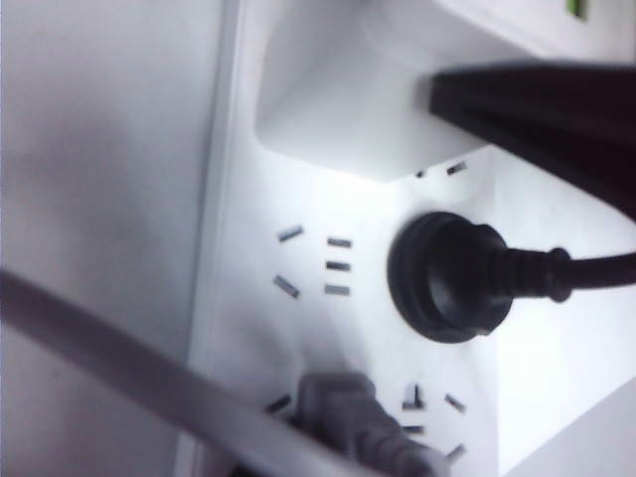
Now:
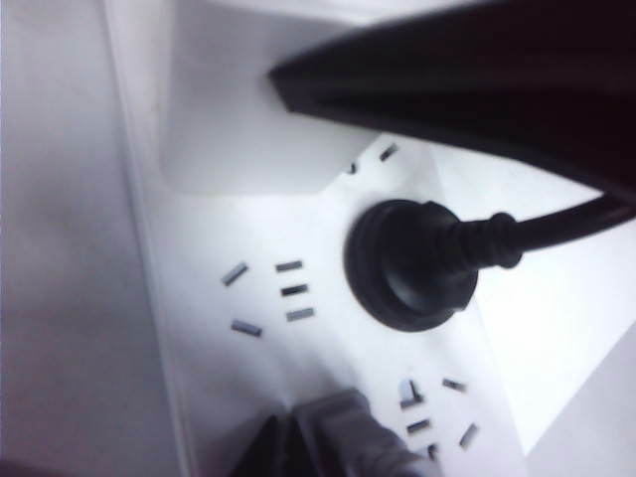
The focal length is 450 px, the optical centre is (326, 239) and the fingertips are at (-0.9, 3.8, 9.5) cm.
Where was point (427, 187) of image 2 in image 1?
[483, 210]
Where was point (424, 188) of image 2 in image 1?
[480, 210]
